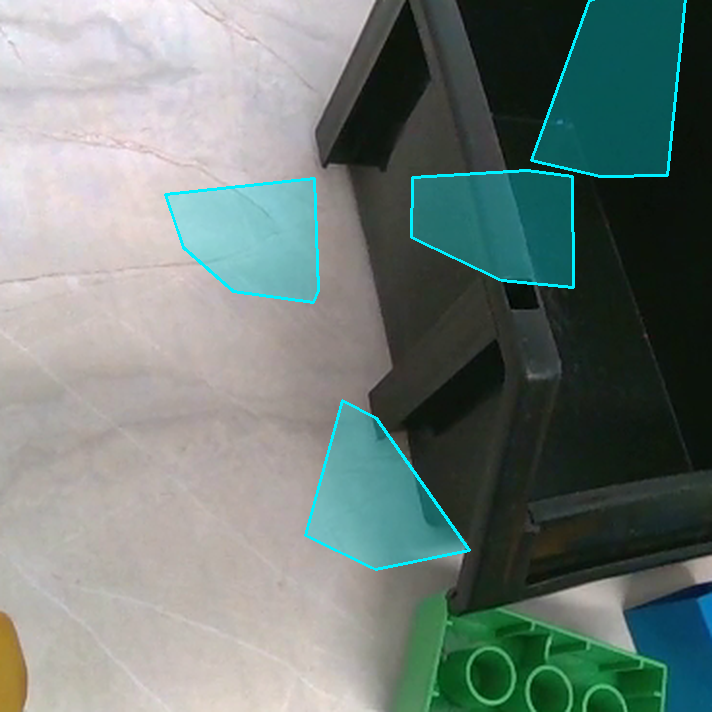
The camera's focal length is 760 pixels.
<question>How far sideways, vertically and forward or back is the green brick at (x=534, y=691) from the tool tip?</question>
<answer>Right 3.4 centimetres; down 8.3 centimetres; forward 6.6 centimetres.</answer>
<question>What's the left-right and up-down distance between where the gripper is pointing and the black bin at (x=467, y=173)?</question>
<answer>Right 1.4 centimetres; up 3.9 centimetres.</answer>
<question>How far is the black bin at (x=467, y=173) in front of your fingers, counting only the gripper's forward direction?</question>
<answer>9.4 centimetres.</answer>
